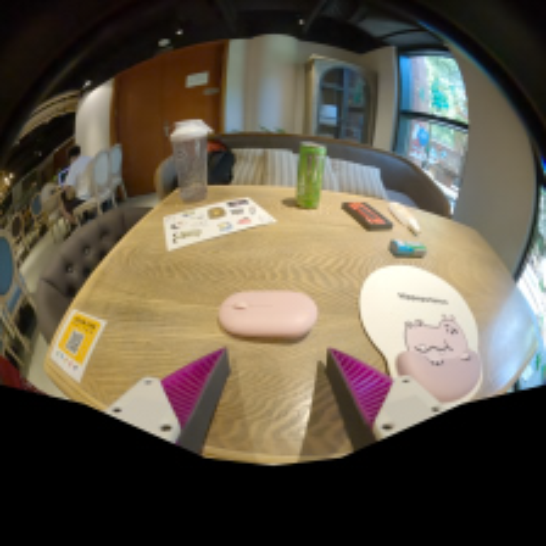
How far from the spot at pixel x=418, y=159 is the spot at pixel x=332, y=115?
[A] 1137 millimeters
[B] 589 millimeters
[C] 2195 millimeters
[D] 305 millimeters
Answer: A
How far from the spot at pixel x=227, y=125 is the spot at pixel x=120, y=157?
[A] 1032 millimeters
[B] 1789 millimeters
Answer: B
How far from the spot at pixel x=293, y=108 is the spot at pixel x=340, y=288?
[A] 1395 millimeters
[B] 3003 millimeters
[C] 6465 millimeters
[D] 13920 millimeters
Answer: B
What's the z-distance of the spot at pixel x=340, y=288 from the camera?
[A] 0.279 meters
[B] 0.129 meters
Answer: A
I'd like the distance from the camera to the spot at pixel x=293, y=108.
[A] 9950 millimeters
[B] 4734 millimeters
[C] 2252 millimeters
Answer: C
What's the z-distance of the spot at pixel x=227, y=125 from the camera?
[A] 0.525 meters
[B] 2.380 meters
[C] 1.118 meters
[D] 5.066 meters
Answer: B
